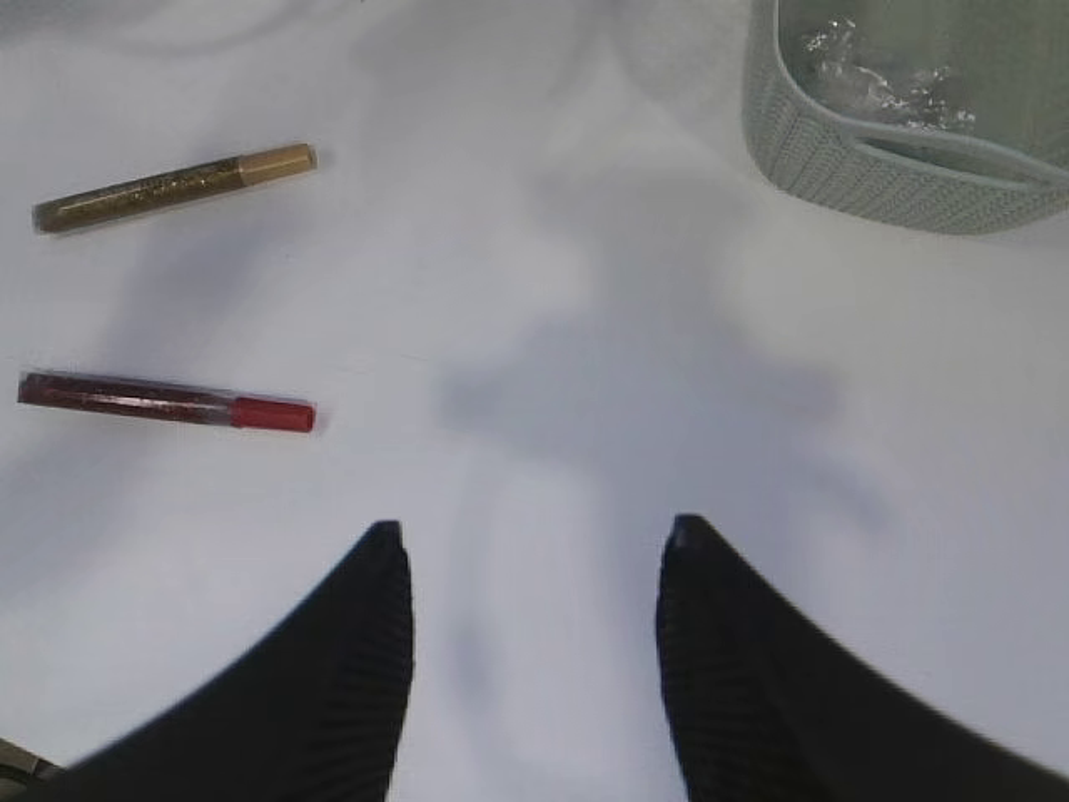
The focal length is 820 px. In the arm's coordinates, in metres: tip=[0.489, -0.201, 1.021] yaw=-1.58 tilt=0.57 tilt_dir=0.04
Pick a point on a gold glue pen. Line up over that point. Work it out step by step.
Gold glue pen: at (127, 199)
Where the gripper would land: (536, 507)
Offset right in the picture ≈ -0.187 m
Offset up in the picture ≈ 0.142 m
Picture right, in the arm's axes = (cos(yaw), sin(yaw)) = (cos(-1.58), sin(-1.58)) = (-0.009, -1.000)
Picture up, in the arm's axes = (-sin(yaw), cos(yaw)) = (1.000, -0.009)
Move = offset right * picture right + offset up * picture up = -0.187 * (-0.009, -1.000) + 0.142 * (1.000, -0.009) = (0.144, 0.186) m
New position = tip + move = (0.489, -0.201) + (0.144, 0.186) = (0.633, -0.015) m
Distance to move = sqrt(0.144^2 + 0.186^2) = 0.235 m
Lined up before the move (within 0.02 m)? 0.235 >= 0.02, so no
